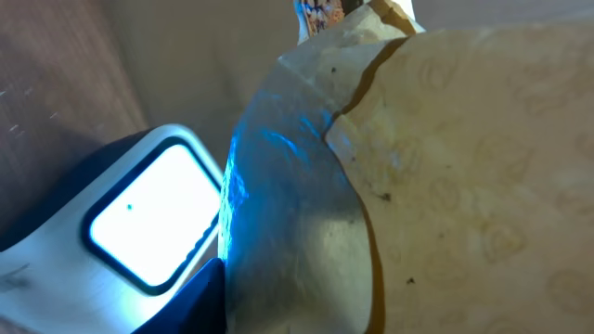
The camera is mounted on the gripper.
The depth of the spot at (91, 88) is 23.9 centimeters.
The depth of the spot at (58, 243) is 13.8 centimeters.
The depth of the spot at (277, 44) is 24.2 centimeters.
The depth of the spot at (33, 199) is 18.5 centimeters.
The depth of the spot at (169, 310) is 6.1 centimeters.
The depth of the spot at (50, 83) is 21.2 centimeters.
